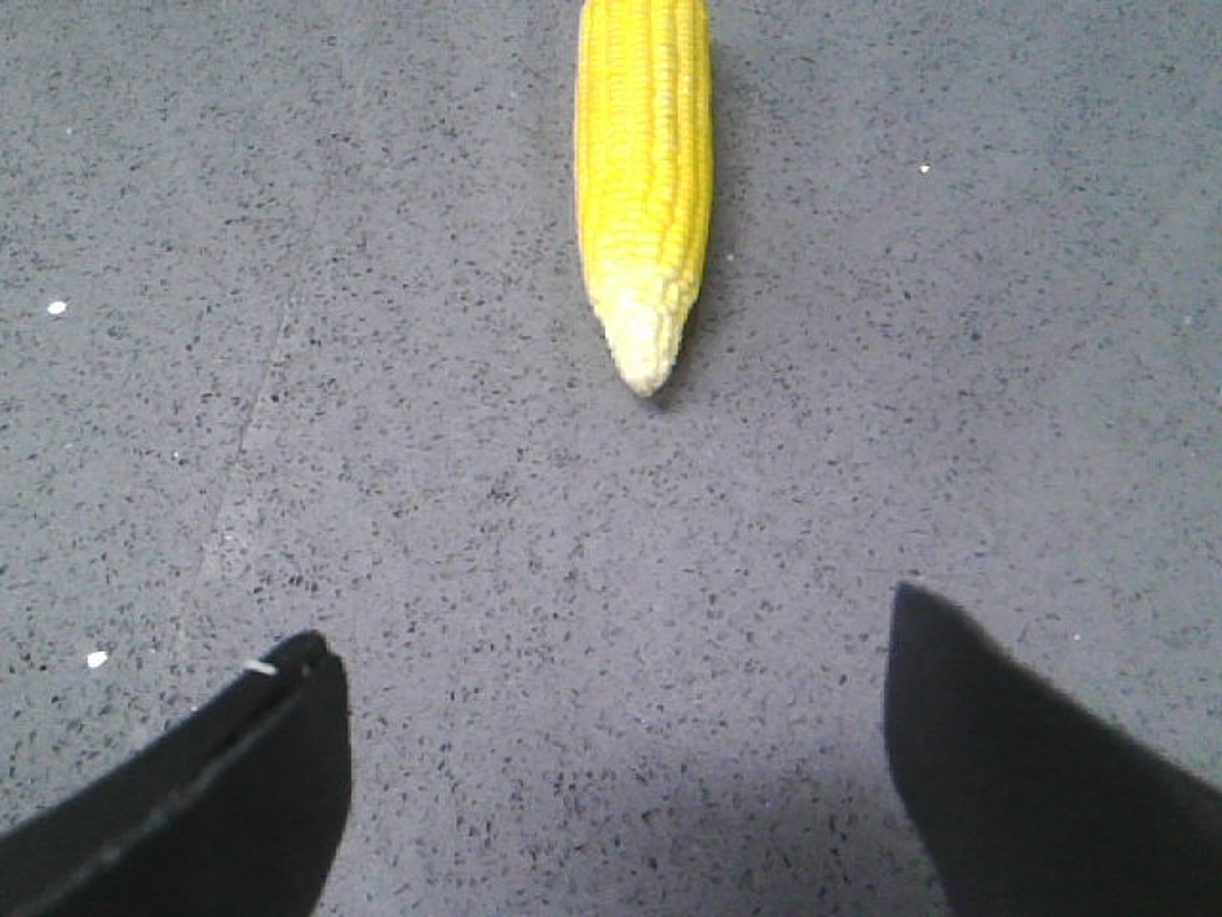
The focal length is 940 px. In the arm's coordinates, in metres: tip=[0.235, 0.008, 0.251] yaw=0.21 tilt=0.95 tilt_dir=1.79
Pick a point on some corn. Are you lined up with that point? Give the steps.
Corn: pixel (642, 125)
Going straight down, the gripper lands at: (642, 884)
Offset right in the picture ≈ 0.008 m
Offset up in the picture ≈ 0.221 m
Picture right, in the arm's axes = (cos(yaw), sin(yaw)) = (cos(0.21), sin(0.21)) = (0.978, 0.208)
Picture up, in the arm's axes = (-sin(yaw), cos(yaw)) = (-0.208, 0.978)
Move = offset right × picture right + offset up × picture up = 0.008 × (0.978, 0.208) + 0.221 × (-0.208, 0.978) = (-0.038, 0.218) m
Target = tip + move = (0.235, 0.008) + (-0.038, 0.218) = (0.197, 0.226) m
Distance to move = √((-0.038)² + 0.218²) = 0.221 m
Lined up (within 0.02 m)? 0.221 ≥ 0.02, so no
